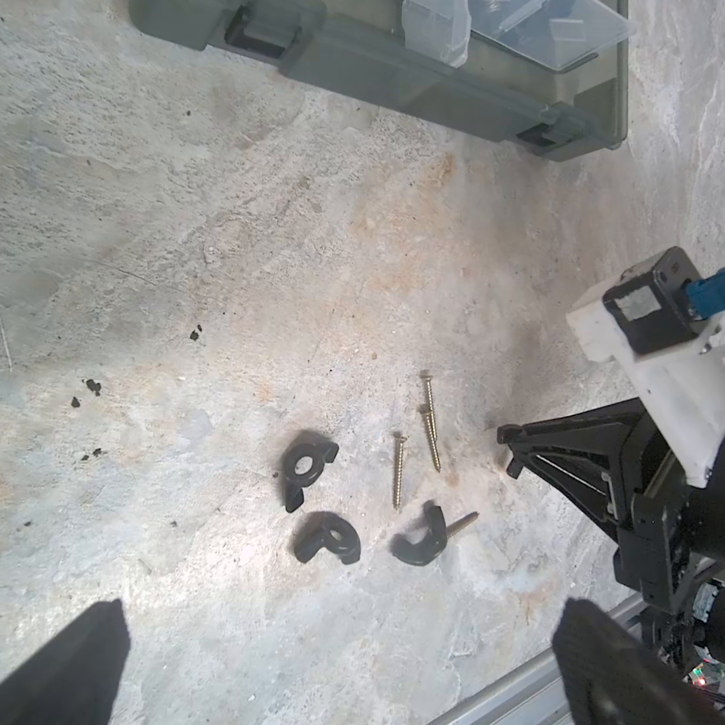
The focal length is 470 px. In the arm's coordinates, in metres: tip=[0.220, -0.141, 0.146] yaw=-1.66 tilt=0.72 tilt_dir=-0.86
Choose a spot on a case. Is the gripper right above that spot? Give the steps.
Case: at (385, 76)
Going straight down, the gripper lands at: (174, 484)
Offset right in the picture ~ 0.089 m
Offset up in the picture ~ 0.183 m
Picture right, in the arm's axes = (cos(yaw), sin(yaw)) = (cos(-1.66), sin(-1.66)) = (-0.089, -0.996)
Picture up, in the arm's axes = (-sin(yaw), cos(yaw)) = (0.996, -0.089)
Move = offset right * picture right + offset up * picture up = 0.089 * (-0.089, -0.996) + 0.183 * (0.996, -0.089) = (0.174, -0.105) m
Goal = tip + move = (0.220, -0.141) + (0.174, -0.105) = (0.394, -0.246) m
Distance to move = sqrt(0.174**2 + (-0.105)**2) = 0.203 m
Lined up (within 0.02 m)? 0.203 >= 0.02, so no
